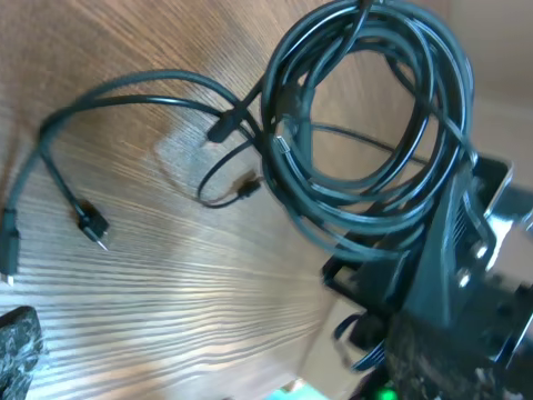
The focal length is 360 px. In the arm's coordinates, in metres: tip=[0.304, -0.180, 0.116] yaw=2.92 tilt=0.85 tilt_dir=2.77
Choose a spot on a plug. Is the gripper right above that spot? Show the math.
Plug: pixel (9, 235)
Where the gripper would land: (8, 170)
Error right in the picture ≈ -0.010 m
Error up in the picture ≈ -0.033 m
Picture right, in the arm's axes = (cos(yaw), sin(yaw)) = (cos(2.92), sin(2.92)) = (-0.976, 0.220)
Picture up, in the arm's axes = (-sin(yaw), cos(yaw)) = (-0.220, -0.976)
Move = error right * picture right + error up * picture up = -0.010 * (-0.976, 0.220) + (-0.033) * (-0.220, -0.976) = (0.017, 0.030) m
New position = tip + move = (0.304, -0.180) + (0.017, 0.030) = (0.321, -0.150) m
Length of the move = sqrt(0.017^2 + 0.030^2) = 0.034 m
Lined up (within 0.02 m)? 0.034 >= 0.02, so no
